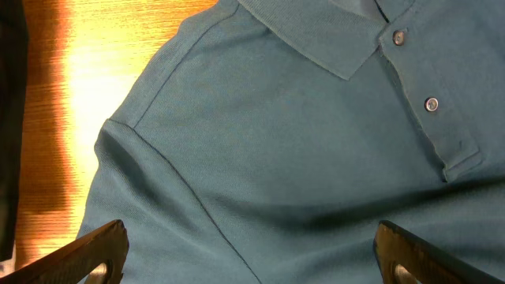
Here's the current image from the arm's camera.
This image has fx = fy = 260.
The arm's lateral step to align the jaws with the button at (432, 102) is 5.1 inches right.
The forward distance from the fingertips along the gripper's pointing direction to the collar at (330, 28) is 5.1 inches.
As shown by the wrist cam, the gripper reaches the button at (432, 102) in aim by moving up.
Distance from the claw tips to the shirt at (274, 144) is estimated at 4.4 inches.
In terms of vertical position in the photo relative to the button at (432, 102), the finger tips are further down.
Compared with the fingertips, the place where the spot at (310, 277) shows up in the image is lower.
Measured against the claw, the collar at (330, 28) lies right.
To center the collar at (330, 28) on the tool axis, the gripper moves 2.2 inches right and 2.6 inches up.
